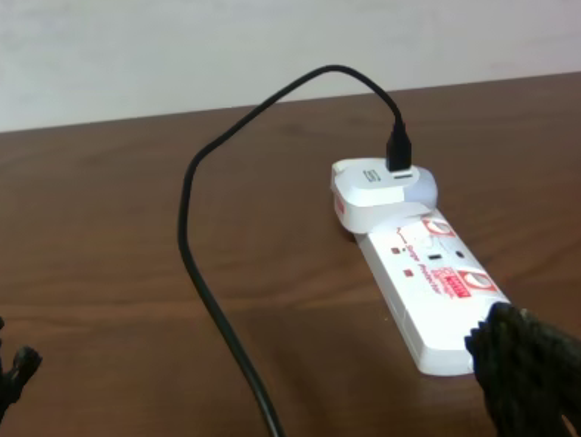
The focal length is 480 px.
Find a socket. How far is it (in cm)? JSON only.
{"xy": [423, 273], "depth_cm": 30.4}
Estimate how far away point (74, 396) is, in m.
0.28
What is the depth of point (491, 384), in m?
0.09
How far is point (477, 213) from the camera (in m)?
0.39
